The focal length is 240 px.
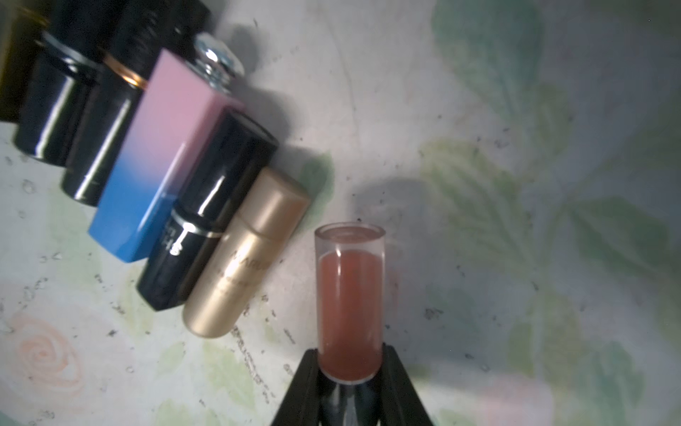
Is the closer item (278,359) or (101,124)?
(101,124)

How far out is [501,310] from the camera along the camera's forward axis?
93 mm

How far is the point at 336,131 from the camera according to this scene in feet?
0.29

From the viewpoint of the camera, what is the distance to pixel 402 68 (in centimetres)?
8.2

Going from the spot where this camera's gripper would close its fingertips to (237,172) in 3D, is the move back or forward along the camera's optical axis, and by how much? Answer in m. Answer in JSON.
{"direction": "back", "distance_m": 0.018}

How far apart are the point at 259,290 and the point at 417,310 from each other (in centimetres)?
6.7

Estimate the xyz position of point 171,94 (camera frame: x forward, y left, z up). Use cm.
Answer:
(7.3, 5.3, 3.6)

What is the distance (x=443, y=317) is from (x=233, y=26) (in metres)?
0.13

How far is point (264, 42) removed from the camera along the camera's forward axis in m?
0.09

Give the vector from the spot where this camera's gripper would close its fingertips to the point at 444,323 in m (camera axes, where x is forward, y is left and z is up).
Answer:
(0.002, -0.040, 0.012)

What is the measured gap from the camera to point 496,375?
0.10m

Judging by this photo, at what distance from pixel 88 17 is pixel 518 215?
0.497ft

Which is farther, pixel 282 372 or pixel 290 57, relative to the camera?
pixel 282 372

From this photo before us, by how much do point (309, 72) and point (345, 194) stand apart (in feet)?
0.14

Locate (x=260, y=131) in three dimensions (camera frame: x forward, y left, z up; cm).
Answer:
(8.2, 2.9, 2.8)

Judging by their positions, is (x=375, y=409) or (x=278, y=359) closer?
(x=375, y=409)

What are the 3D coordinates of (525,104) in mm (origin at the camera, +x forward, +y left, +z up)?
(79, -60, 36)

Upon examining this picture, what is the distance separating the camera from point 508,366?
0.10 meters

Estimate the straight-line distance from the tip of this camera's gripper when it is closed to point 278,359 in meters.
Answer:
0.04

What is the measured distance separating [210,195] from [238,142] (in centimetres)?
1.9

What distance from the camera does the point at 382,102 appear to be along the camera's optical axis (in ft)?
0.28

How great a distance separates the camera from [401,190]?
8.9 centimetres

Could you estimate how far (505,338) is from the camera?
95 mm

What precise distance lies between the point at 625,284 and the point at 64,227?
0.762 ft

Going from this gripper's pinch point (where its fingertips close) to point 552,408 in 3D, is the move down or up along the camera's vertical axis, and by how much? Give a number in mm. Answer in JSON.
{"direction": "down", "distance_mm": 21}
